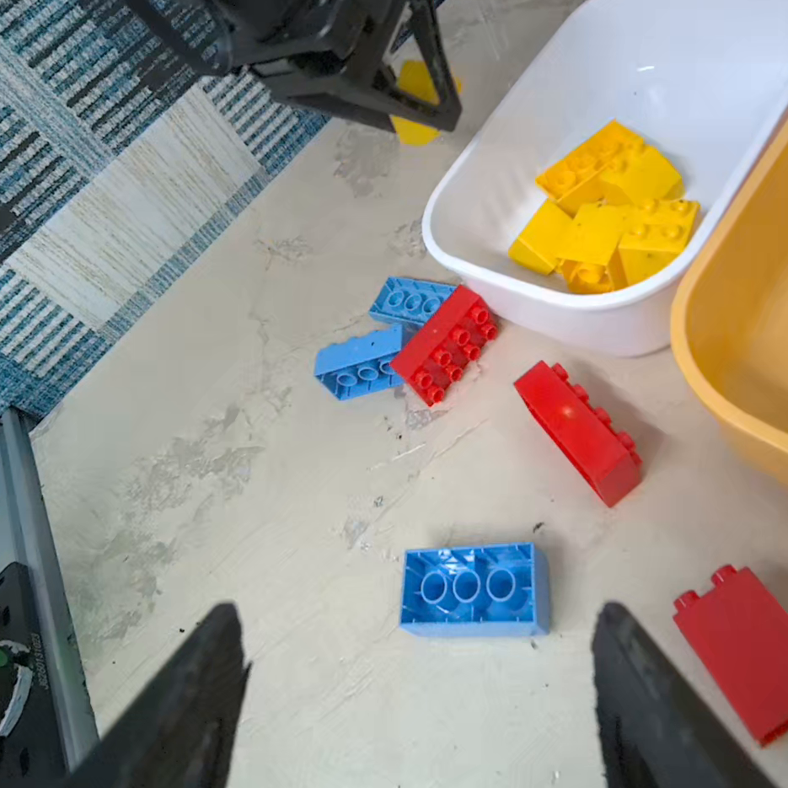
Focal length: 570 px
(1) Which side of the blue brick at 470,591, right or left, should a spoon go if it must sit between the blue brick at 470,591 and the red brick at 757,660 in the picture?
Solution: Right
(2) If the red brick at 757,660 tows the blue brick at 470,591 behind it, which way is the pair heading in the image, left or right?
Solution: Right
